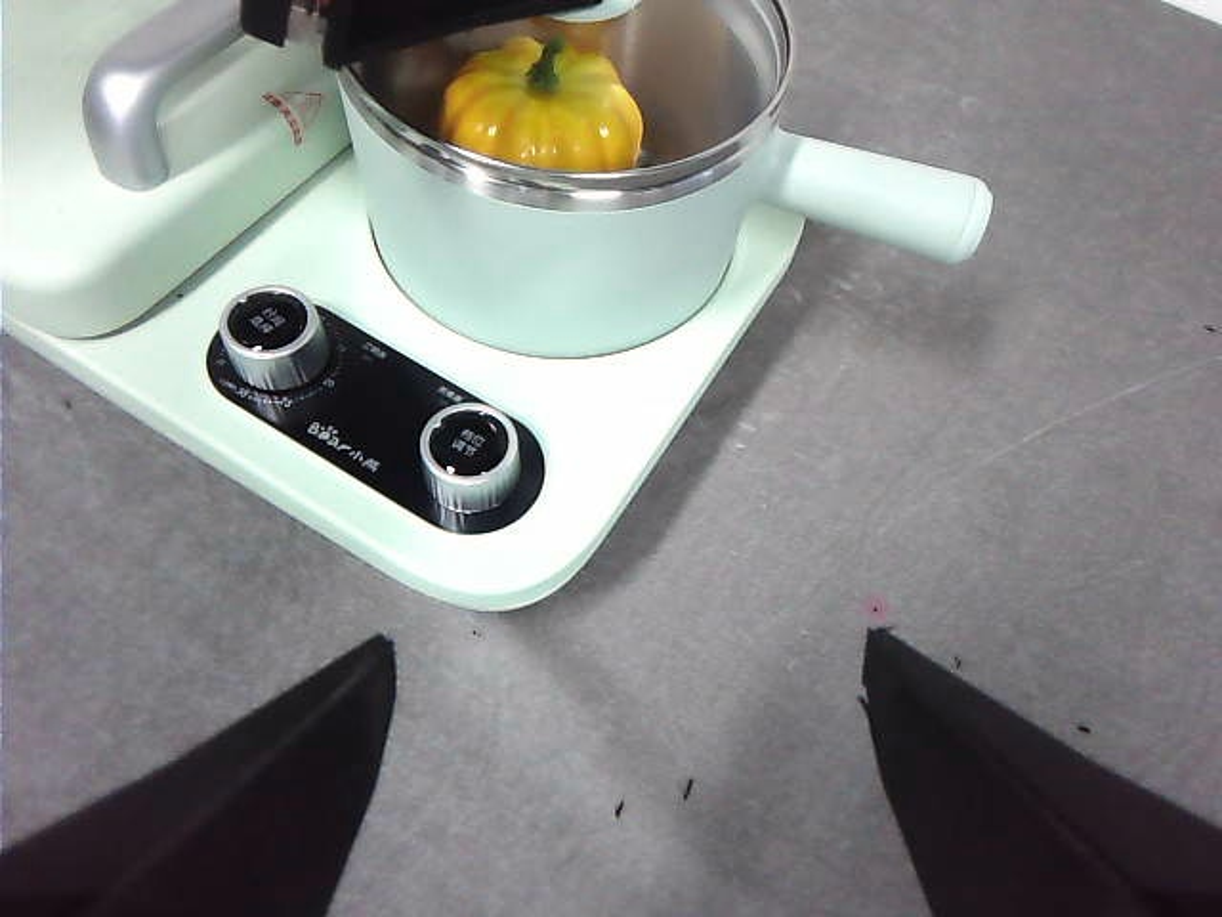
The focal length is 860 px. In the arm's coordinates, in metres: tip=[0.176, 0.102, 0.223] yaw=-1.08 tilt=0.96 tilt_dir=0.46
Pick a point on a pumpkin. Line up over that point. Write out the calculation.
Pumpkin: pixel (545, 107)
Going straight down, the gripper lands at: (592, 878)
Gap right in the picture ≈ -0.030 m
Gap up in the picture ≈ 0.250 m
Picture right, in the arm's axes = (cos(yaw), sin(yaw)) = (cos(-1.08), sin(-1.08)) = (0.471, -0.882)
Picture up, in the arm's axes = (-sin(yaw), cos(yaw)) = (0.882, 0.471)
Move = gap right × picture right + gap up × picture up = -0.030 × (0.471, -0.882) + 0.250 × (0.882, 0.471) = (0.206, 0.144) m
Target = tip + move = (0.176, 0.102) + (0.206, 0.144) = (0.382, 0.246) m
Length of the move = √(0.206² + 0.144²) = 0.251 m
Lined up before moving (within 0.02 m)? 0.251 ≥ 0.02, so no
